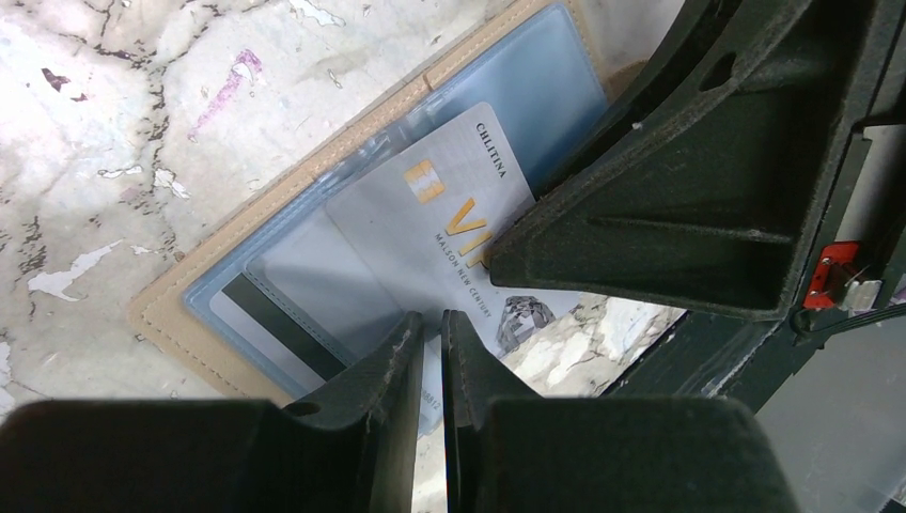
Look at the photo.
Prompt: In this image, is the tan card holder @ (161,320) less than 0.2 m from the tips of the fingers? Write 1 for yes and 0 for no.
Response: 1

